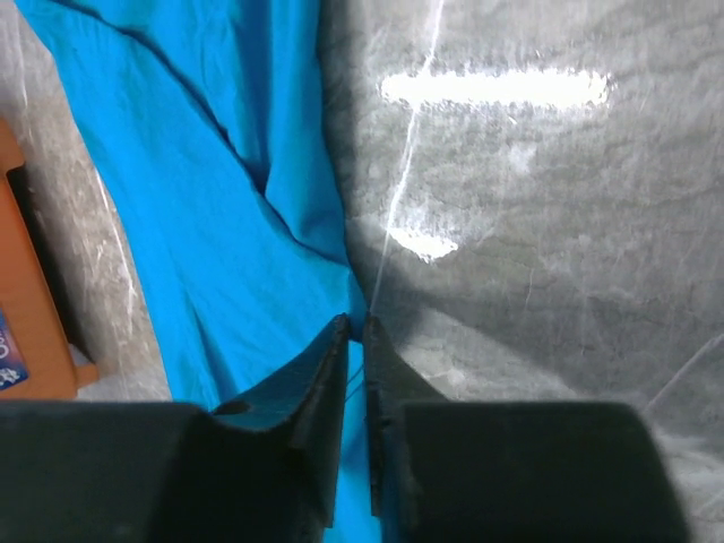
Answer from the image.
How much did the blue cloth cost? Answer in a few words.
Can't tell from the photo.
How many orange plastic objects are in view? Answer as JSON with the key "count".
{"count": 1}
Checking: how far is the teal fabric seen at (204, 192) from my camera right now?
207 millimetres
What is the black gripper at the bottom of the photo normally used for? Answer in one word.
Grasping
Find out if the point at (415, 65) is farther than 90 millimetres from the camera
Yes
Let me know how far beyond the point at (663, 129) the point at (385, 235) sits along the viewing direction.
63 millimetres
what depth is the point at (620, 370) at
119 millimetres
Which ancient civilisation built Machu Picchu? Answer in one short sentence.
The Inca built Machu Picchu.
